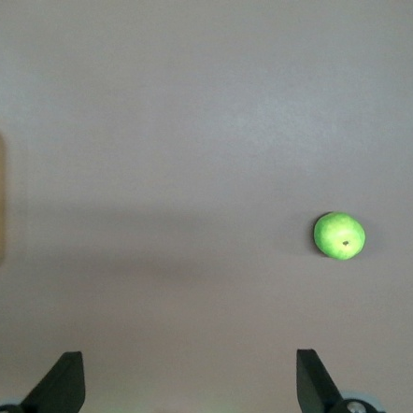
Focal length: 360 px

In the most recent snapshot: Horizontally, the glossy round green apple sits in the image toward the right.
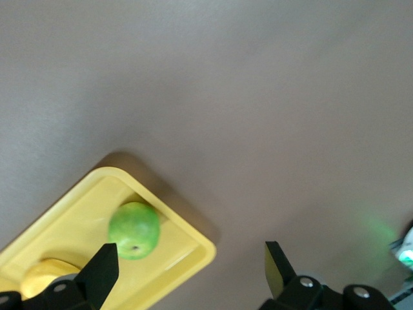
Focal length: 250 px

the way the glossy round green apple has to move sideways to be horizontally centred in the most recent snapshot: right.
